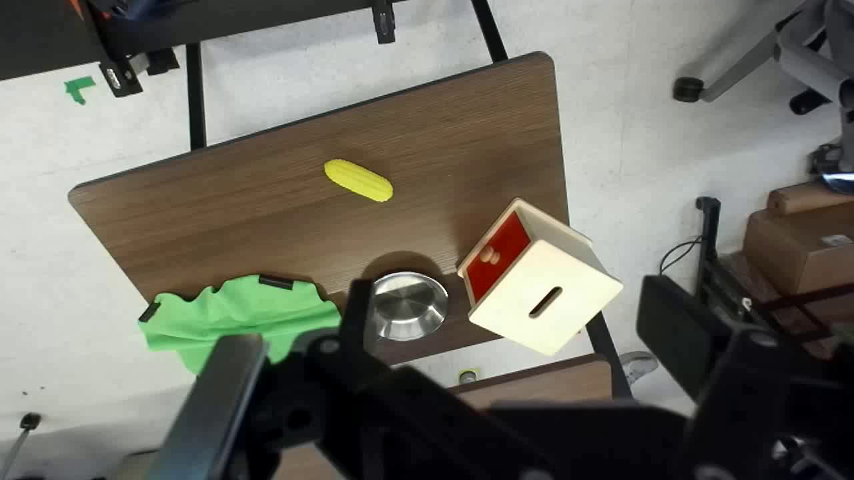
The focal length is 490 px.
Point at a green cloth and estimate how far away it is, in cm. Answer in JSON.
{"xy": [253, 307], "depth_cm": 74.8}
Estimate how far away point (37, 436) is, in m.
1.86
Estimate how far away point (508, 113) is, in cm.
60.2
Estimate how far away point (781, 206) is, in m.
1.49
